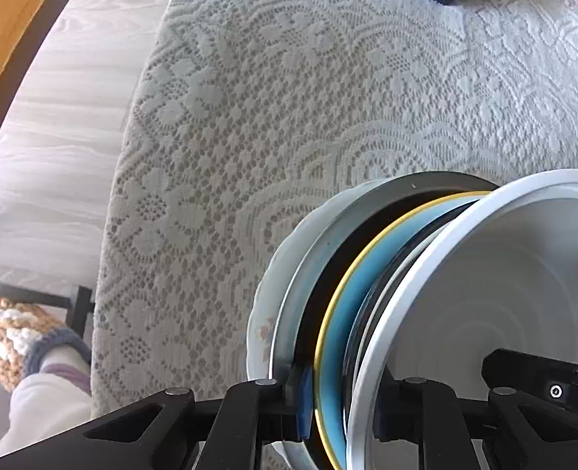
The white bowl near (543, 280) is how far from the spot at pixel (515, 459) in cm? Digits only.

9.7

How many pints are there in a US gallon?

8 pints

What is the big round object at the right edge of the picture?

A white bowl

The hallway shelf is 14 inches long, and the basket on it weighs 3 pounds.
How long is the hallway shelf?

14 inches

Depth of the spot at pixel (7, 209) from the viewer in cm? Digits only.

59.9

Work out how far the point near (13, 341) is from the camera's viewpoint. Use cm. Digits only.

41.2

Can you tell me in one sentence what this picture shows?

A black gripper is at a stack of nested bowls and dishes sitting on a pale, lace-patterned tablecloth.

